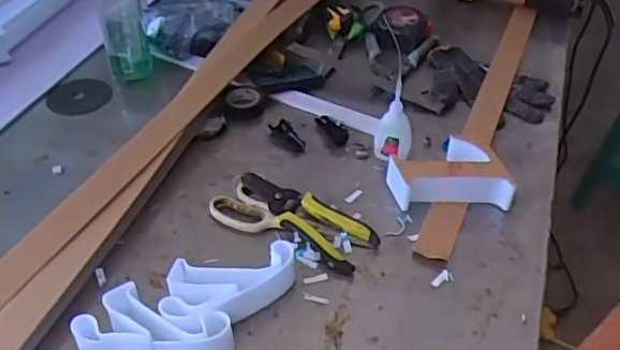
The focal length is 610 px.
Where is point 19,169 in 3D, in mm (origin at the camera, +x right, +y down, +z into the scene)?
(-352, -7, 743)

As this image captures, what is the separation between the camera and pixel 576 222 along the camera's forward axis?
5.939 feet

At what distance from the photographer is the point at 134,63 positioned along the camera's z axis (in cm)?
86.2

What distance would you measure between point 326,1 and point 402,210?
1.529 ft

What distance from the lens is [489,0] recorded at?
44.06 inches

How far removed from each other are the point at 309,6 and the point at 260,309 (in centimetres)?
58.3

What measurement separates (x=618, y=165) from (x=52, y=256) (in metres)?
1.830

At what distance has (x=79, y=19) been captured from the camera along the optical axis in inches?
35.84

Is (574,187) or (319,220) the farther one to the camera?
(574,187)

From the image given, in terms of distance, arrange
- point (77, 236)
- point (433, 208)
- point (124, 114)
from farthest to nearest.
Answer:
point (124, 114)
point (433, 208)
point (77, 236)

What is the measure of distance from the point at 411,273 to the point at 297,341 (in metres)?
0.145

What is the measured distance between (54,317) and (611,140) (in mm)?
1630

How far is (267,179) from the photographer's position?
0.740m

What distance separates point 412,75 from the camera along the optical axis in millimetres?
920

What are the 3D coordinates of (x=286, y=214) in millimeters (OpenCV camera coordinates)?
(-25, 43, 667)

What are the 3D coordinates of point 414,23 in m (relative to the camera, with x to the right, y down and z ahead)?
(0.168, -0.244, 0.986)

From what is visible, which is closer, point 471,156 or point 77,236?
point 77,236

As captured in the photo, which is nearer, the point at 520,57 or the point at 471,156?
the point at 471,156

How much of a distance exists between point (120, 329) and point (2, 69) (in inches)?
22.95

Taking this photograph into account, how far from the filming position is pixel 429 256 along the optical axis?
0.646 m

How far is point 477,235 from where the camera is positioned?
0.684 metres

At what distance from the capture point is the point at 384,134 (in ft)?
2.476

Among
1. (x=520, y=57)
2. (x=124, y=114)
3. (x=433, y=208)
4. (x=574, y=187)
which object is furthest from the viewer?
(x=574, y=187)
